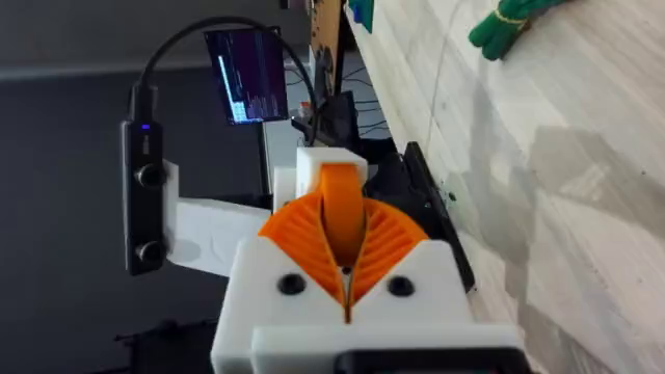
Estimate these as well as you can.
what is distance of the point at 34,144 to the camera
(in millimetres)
About 3274 mm
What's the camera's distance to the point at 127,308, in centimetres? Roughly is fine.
About 295 cm
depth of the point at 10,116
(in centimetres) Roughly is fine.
About 332 cm
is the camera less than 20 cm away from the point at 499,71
No
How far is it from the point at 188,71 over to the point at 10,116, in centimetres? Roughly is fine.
About 155 cm
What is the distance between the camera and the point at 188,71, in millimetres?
About 3576 mm
